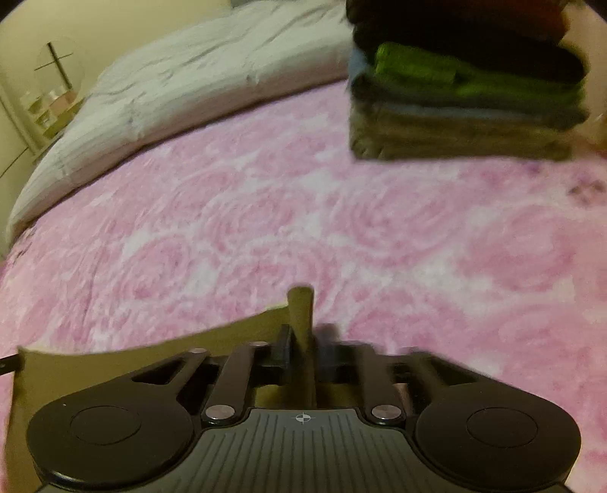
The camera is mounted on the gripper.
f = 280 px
camera-nearest of the spot at pixel (488, 241) and the spot at pixel (306, 128)	The spot at pixel (488, 241).
depth of the spot at pixel (408, 107)	0.240 m.
distance camera to the spot at pixel (259, 32)	0.721 m.
real distance the spot at pixel (408, 107) to the spot at pixel (249, 471)	0.302 m.
the spot at pixel (359, 352) camera depth	0.092 m.
which farther the spot at pixel (249, 471) or the spot at pixel (465, 346)	The spot at pixel (465, 346).
